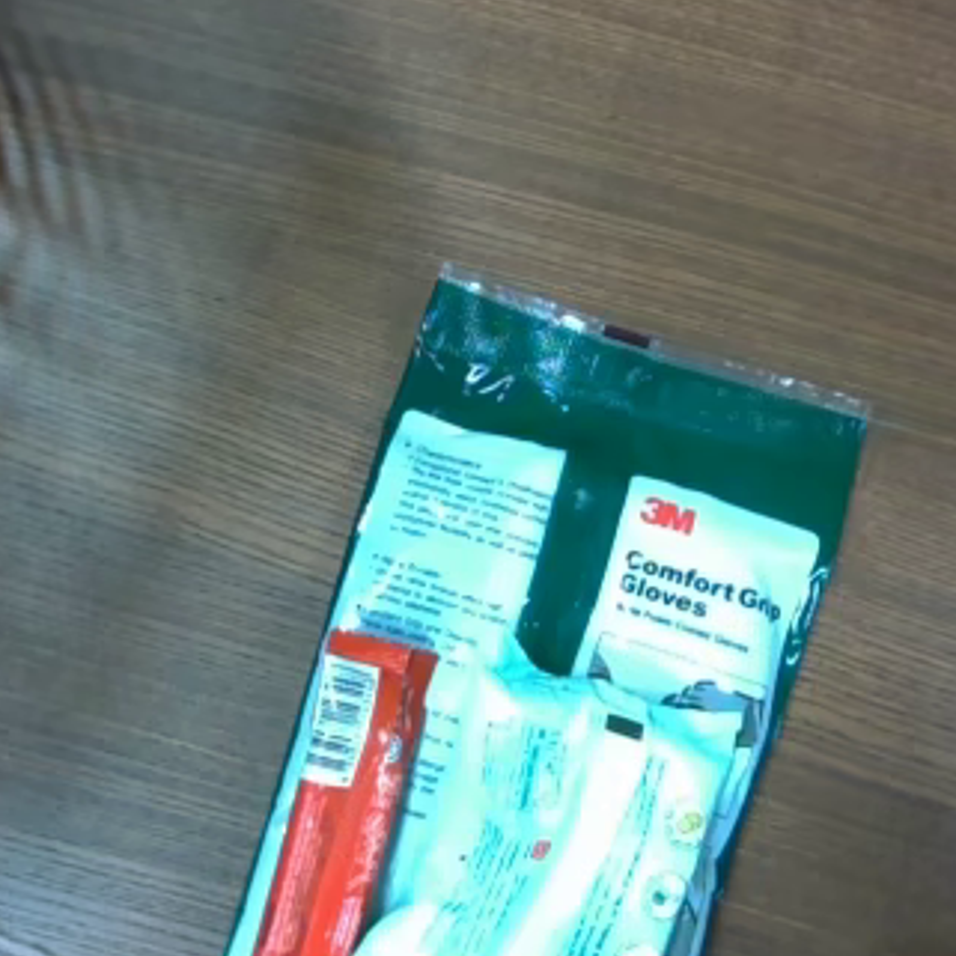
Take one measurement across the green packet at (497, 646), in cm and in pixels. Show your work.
Real size: about 13.7 cm
Endpoints: (336, 595), (776, 736)
Size in pixels = sqrt((776 - 336)^2 + (736 - 595)^2) = 462 px
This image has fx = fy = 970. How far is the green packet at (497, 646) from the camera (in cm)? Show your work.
Depth = focal length * real size / size in pixels = 970 * 13.7 / 462 = 28.8 cm
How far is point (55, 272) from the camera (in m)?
0.31
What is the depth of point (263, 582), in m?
0.29
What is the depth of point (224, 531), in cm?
29.4
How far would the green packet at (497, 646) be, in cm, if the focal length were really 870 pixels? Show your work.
Depth = focal length * real size / size in pixels = 870 * 13.7 / 462 = 25.8 cm
